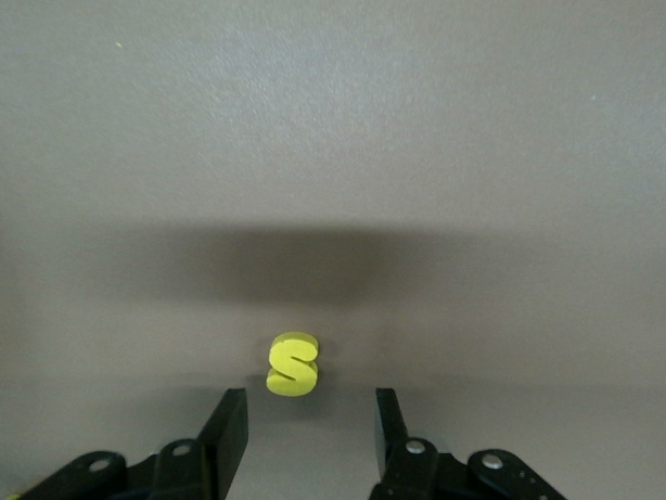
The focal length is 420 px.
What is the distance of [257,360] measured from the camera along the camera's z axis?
172 millimetres

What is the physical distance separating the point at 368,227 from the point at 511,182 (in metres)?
0.059

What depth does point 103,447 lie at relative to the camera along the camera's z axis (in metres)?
0.175

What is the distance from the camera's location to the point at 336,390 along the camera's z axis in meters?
0.176

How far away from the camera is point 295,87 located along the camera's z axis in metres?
0.152

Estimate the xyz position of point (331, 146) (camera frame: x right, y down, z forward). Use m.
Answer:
(-0.001, -0.038, 0.157)

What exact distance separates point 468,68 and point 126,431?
0.650 ft

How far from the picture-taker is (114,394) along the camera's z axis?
0.561ft

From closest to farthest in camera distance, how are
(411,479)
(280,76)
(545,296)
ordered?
(411,479)
(280,76)
(545,296)

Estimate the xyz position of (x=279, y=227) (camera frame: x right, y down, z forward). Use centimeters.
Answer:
(-2.1, -0.9, 16.2)

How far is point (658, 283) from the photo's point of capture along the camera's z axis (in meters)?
0.176

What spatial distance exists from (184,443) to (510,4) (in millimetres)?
182

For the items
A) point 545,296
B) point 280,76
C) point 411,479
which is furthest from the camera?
point 545,296

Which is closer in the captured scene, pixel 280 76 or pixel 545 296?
pixel 280 76

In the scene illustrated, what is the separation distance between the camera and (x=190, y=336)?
0.551 feet

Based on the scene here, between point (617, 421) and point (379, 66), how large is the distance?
0.610 feet

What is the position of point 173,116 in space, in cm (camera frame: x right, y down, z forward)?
(-5.8, -4.8, 15.2)

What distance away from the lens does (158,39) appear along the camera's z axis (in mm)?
147

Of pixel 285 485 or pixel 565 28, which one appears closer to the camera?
pixel 565 28

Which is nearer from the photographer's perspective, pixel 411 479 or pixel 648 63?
pixel 411 479

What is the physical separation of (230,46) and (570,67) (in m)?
0.126

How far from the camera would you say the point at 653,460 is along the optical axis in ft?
0.630
